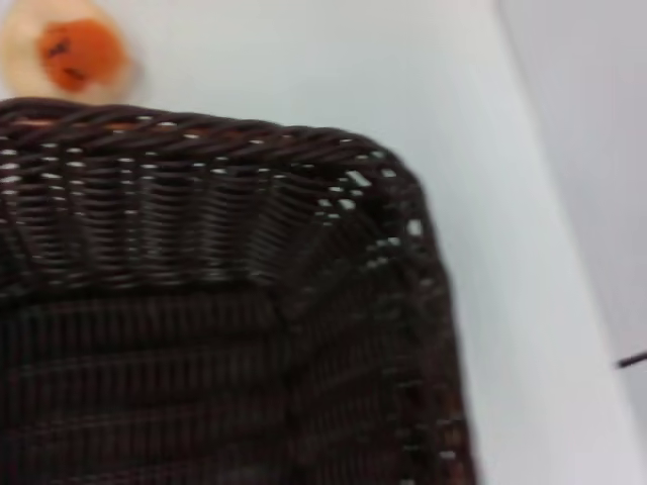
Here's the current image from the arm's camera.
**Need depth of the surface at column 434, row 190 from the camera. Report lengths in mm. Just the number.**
415

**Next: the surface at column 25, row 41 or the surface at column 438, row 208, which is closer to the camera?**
surface at column 25, row 41

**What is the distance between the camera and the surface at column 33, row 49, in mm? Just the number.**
341

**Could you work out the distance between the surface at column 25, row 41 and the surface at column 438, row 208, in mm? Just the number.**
266

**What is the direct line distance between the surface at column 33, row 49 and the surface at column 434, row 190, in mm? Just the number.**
256

